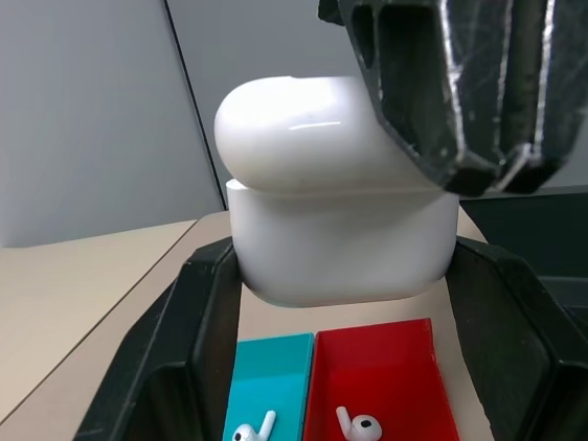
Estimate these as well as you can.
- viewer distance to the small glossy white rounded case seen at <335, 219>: 8.0 cm
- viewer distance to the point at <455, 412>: 22.7 cm
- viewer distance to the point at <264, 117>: 6.6 cm
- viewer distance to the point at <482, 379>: 7.4 cm
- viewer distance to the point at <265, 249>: 8.3 cm
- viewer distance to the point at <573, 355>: 5.7 cm
